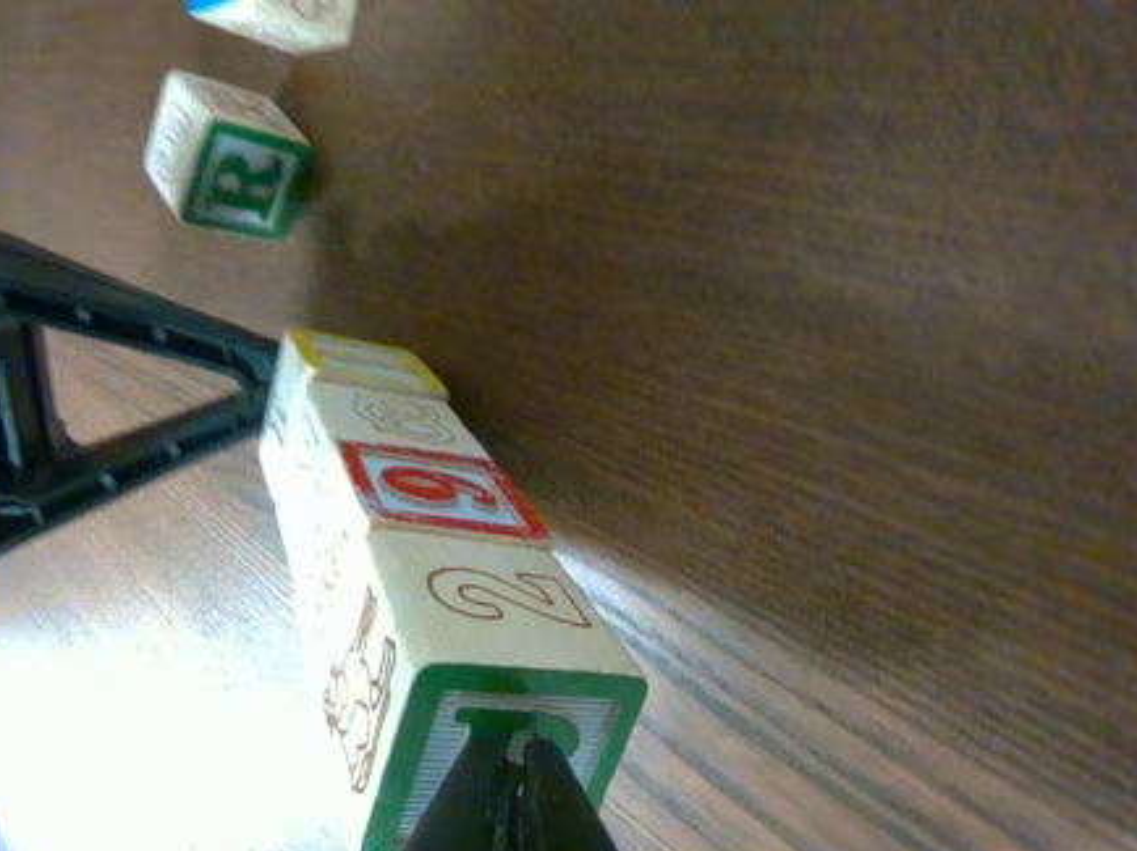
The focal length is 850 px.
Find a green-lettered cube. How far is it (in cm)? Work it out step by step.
Location: (226, 145)
Edges: (149, 138), (304, 177)
Apparent size = sqrt((304 - 149)^2 + (177 - 138)^2) = 160 px
Physical size: about 4.3 cm
Distance = focal length * physical size / apparent size = 850 * 4.3 / 160 = 22.8 cm
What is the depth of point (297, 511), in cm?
15.0
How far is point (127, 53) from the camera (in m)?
0.329
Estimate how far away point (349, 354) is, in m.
0.183
